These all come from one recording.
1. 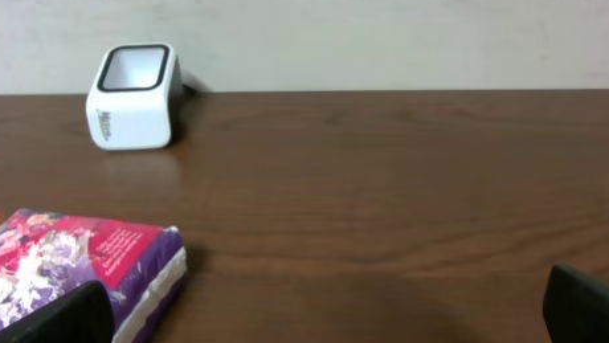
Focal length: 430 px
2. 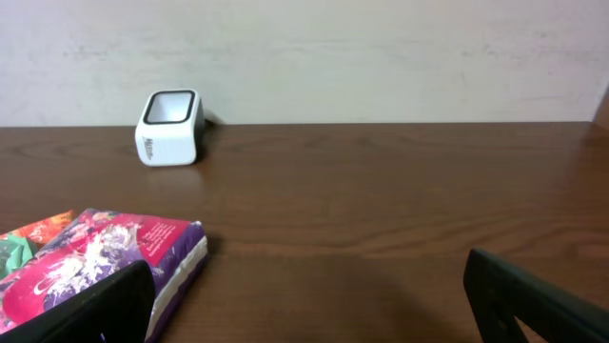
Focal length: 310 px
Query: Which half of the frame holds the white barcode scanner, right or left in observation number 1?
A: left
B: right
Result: A
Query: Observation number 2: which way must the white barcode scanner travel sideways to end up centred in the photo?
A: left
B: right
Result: B
